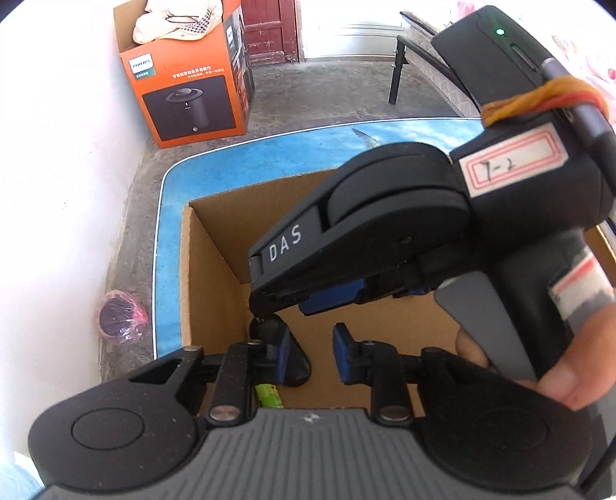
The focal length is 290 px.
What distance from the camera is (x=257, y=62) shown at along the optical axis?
4.933 ft

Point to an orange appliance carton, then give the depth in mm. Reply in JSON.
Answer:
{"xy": [193, 89], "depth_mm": 912}

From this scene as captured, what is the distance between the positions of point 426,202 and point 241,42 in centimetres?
136.9

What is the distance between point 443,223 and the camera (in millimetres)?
74

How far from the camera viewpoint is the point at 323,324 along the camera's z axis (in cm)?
24.2

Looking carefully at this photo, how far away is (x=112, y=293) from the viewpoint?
27.97 inches

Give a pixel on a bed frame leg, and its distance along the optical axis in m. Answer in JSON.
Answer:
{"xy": [395, 77], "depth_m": 1.117}

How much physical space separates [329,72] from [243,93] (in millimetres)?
677

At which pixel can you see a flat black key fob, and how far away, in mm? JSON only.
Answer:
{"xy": [295, 365], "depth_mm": 215}

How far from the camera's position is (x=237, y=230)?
0.201m

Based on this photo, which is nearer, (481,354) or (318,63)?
(481,354)

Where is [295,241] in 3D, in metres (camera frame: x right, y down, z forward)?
(-0.005, -0.007, 0.093)

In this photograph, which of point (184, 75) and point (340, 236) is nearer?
point (340, 236)

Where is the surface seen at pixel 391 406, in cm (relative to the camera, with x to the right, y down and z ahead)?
(2.0, 3.5, 6.3)

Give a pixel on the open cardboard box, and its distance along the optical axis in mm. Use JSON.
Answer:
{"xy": [200, 262], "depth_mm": 165}

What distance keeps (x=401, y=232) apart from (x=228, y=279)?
16.9cm

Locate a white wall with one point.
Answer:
[58, 192]

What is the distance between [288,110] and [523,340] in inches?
55.24

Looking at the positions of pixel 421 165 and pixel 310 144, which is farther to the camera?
pixel 310 144

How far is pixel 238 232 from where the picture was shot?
20.4 cm

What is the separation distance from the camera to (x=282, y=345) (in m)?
0.110

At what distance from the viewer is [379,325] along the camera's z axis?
0.240 meters
